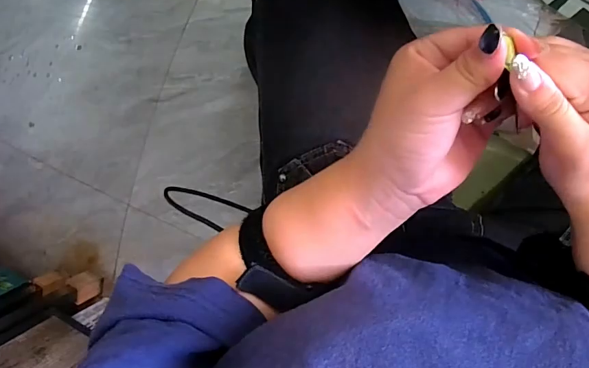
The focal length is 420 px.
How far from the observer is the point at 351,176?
22.4 cm

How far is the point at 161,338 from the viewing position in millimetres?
203

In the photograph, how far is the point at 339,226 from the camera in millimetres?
233

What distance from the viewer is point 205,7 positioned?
105.4cm

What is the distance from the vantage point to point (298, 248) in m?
0.241

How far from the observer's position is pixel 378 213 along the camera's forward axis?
228 mm

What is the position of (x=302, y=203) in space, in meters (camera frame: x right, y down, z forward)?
(0.004, 0.011, 0.239)

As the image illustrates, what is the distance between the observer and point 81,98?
1.176m

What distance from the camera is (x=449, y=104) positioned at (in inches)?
7.21

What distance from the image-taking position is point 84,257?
1246mm
